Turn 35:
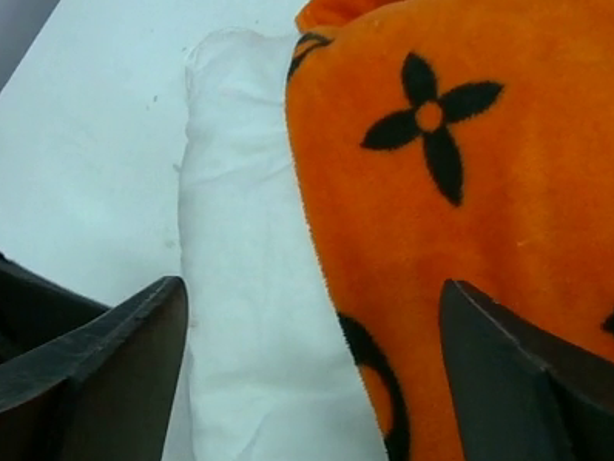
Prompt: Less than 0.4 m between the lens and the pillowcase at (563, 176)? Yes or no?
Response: Yes.

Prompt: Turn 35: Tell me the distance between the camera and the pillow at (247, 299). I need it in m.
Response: 0.238

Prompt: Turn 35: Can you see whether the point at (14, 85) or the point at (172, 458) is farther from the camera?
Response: point at (14, 85)

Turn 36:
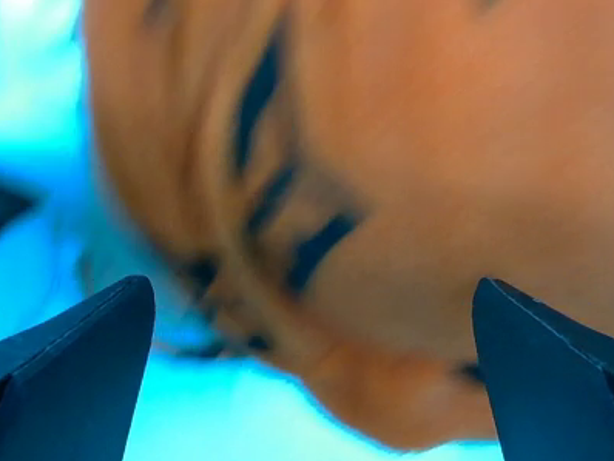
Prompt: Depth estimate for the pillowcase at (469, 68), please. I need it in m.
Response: 0.131

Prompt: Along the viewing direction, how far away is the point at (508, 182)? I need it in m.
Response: 0.136

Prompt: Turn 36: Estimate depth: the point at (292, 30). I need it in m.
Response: 0.143

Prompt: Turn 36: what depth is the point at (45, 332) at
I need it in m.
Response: 0.106

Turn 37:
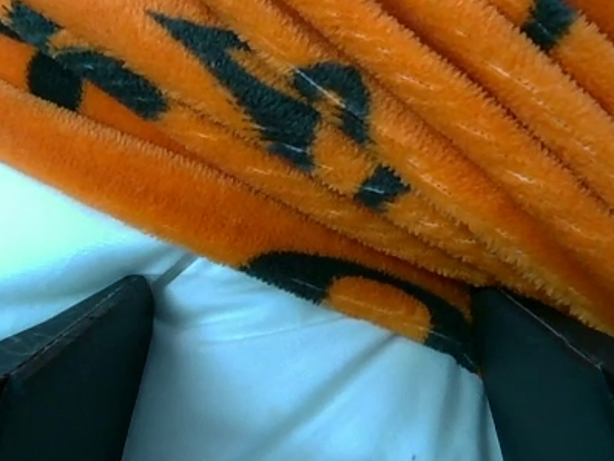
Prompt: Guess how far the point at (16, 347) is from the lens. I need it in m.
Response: 0.098

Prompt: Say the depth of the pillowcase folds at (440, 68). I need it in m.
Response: 0.104

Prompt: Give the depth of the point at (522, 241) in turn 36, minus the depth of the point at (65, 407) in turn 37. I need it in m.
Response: 0.040

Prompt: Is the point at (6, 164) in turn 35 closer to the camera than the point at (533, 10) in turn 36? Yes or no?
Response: No.

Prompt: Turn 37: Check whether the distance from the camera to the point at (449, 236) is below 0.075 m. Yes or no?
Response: No.

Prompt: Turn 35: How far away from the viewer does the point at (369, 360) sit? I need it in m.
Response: 0.201

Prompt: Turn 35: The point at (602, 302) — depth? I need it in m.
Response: 0.178

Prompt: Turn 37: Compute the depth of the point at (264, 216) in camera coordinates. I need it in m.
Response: 0.127

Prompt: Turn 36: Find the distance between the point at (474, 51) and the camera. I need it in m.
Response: 0.130

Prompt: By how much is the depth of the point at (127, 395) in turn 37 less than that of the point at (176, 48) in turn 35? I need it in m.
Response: 0.410

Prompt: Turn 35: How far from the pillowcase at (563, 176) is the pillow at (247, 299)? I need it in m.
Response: 0.123

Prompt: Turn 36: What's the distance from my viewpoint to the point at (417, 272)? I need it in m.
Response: 0.155

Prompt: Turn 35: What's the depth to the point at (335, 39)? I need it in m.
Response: 0.240

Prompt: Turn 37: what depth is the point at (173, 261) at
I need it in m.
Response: 0.142

